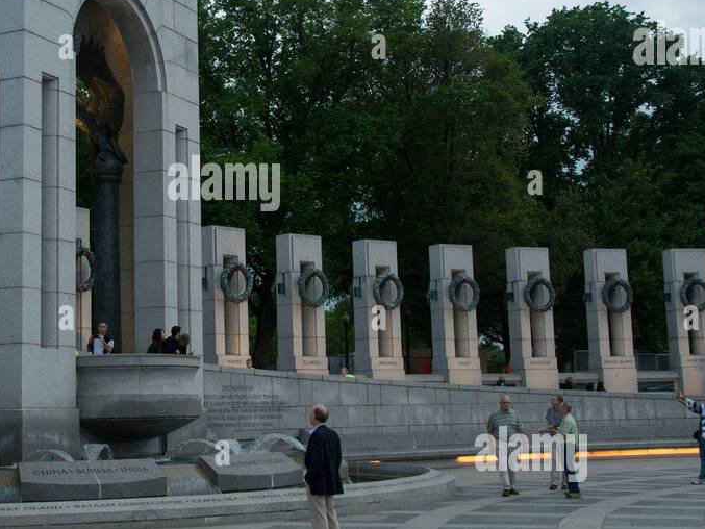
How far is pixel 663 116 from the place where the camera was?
193 feet

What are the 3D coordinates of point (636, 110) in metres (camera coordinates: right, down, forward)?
(14.13, -7.72, 58.17)

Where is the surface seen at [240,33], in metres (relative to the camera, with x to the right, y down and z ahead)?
(-4.87, -10.01, 48.41)

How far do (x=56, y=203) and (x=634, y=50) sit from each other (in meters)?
42.7

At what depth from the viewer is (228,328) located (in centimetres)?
3427

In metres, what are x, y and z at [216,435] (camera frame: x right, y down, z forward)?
(-2.92, 3.67, 24.03)

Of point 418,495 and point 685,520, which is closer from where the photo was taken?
point 685,520

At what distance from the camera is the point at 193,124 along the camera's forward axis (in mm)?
24867

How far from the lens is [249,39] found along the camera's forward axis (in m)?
48.4

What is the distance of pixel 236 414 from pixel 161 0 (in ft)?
31.0

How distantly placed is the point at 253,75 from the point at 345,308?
18189 mm

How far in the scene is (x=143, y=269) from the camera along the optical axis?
2341cm

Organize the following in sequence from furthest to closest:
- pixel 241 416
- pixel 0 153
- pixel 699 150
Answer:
pixel 699 150, pixel 241 416, pixel 0 153

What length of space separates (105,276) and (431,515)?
9515 mm

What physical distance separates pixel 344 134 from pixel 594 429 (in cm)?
1715

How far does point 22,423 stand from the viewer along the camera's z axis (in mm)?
18449

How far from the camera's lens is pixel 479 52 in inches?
1953

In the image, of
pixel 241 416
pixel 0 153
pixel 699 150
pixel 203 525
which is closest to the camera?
pixel 203 525

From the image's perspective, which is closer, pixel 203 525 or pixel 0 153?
pixel 203 525

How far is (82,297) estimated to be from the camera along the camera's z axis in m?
31.6

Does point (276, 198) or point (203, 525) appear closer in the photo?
point (203, 525)

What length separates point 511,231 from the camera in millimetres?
48236

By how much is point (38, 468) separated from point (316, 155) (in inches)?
1255
